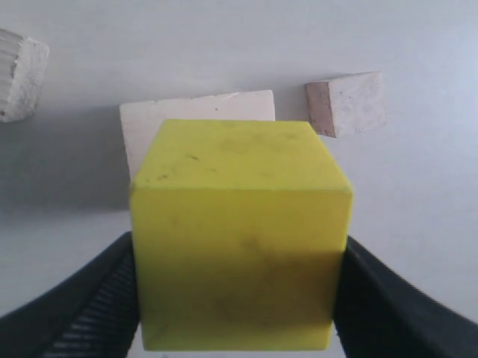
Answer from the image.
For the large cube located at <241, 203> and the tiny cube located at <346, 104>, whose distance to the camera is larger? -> the tiny cube
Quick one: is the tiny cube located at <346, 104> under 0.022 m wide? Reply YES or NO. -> NO
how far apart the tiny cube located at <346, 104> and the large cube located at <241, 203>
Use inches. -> 7.0 in
